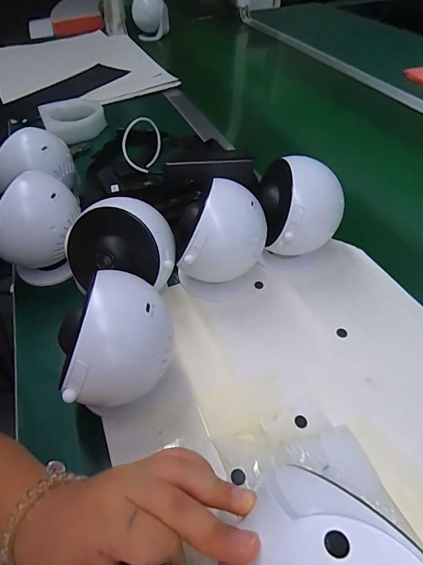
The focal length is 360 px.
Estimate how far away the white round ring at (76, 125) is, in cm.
71.8
